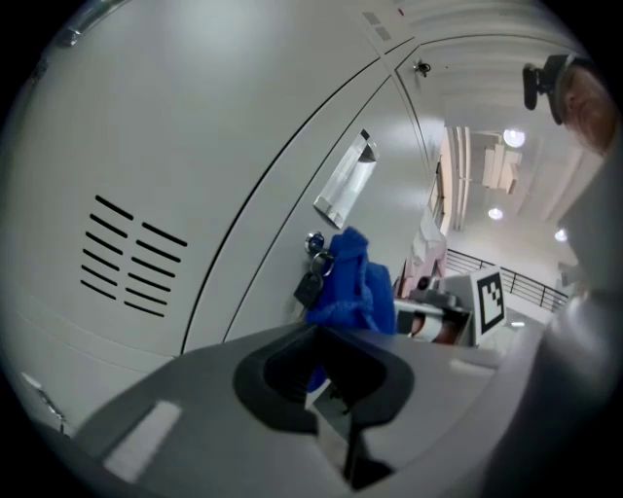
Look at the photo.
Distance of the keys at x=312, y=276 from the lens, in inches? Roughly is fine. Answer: 4 inches.
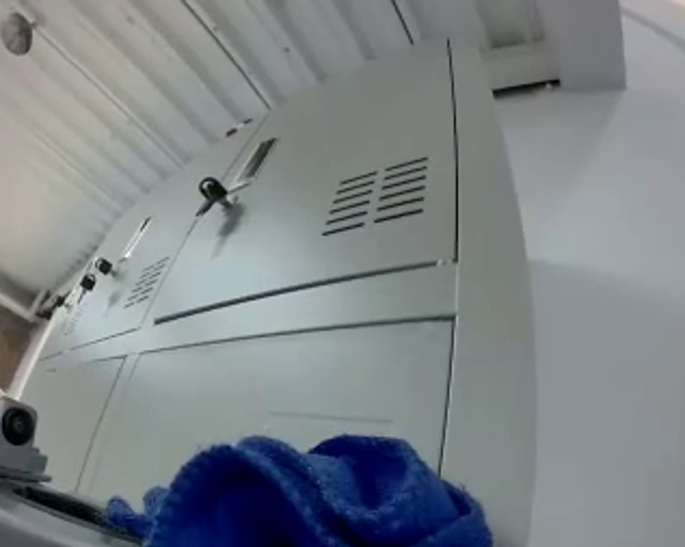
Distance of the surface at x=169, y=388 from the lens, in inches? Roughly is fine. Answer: 8 inches.
